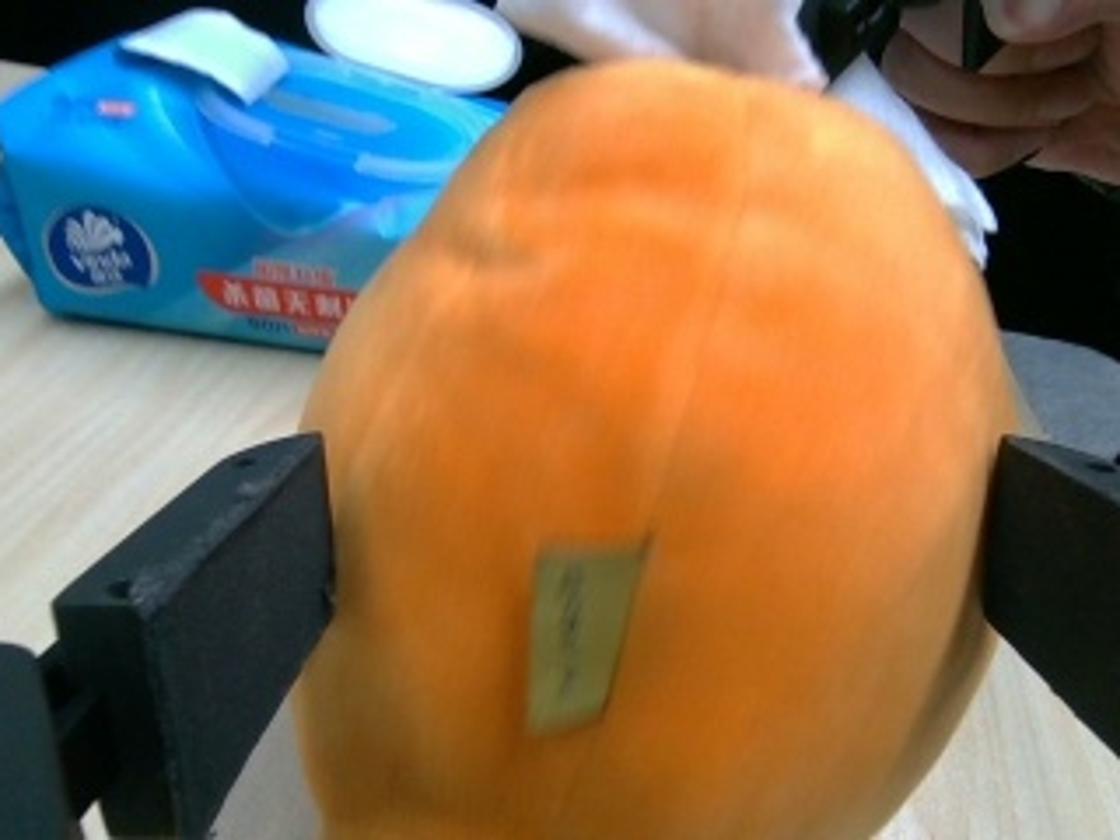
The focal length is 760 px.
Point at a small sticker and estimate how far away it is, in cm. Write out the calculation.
Pixel: (582, 631)
Edges: (577, 725), (591, 547)
Apparent size = √((591 - 577)² + (725 - 547)²) = 179 px
Actual size ≈ 1.9 cm
Depth = focal length × actual size / apparent size = 760 × 1.9 / 179 = 8.1 cm
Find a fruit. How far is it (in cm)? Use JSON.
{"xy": [652, 456], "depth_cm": 7.7}
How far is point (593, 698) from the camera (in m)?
0.079
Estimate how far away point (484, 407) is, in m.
0.081
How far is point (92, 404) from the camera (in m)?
0.223
